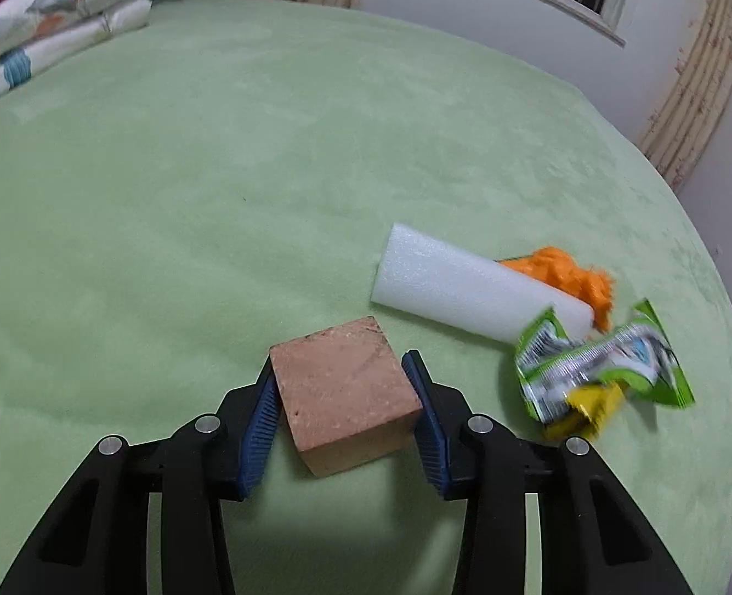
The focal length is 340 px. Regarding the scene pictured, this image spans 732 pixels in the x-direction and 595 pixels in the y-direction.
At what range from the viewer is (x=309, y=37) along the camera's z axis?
1.672ft

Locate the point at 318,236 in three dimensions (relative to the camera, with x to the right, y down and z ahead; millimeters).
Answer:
(-25, -33, 177)

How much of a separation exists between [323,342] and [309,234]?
9.0cm

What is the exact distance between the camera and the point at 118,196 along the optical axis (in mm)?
167

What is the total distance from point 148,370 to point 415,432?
0.342 ft

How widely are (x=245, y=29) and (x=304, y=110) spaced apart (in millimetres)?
522

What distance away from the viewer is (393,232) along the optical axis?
15.2 cm

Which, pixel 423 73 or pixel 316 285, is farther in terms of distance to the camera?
pixel 423 73

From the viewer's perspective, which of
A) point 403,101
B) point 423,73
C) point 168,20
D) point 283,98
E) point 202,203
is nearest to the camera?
point 202,203

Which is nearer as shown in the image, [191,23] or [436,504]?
[436,504]

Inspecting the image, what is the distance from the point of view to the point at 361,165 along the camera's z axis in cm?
23.0

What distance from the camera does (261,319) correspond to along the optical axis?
0.14 m

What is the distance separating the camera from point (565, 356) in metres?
0.12

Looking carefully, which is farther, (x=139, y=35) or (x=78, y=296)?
(x=139, y=35)

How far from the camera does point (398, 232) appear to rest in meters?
0.15

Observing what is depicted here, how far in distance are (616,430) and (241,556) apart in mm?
186

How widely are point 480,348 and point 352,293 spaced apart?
0.07 m

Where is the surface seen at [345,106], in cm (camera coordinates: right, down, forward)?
(-1.9, -18.9, 29.6)

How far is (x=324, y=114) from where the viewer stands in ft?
0.91

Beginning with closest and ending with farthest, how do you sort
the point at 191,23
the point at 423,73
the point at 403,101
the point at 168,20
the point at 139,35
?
1. the point at 403,101
2. the point at 423,73
3. the point at 139,35
4. the point at 191,23
5. the point at 168,20

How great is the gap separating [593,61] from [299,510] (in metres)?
2.20

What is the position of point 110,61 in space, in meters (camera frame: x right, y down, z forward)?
(-0.474, -0.439, 0.373)

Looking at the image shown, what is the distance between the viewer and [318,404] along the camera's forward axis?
0.286 ft
